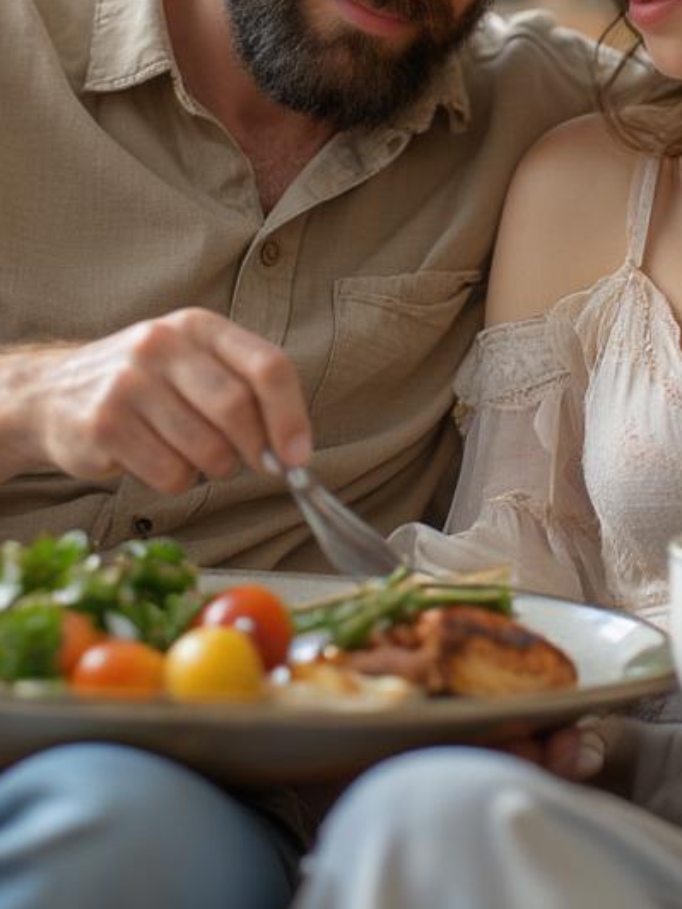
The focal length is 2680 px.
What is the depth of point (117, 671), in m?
1.459
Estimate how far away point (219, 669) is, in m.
1.442
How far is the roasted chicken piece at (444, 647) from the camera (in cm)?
150.0
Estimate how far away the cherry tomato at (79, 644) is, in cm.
149.6
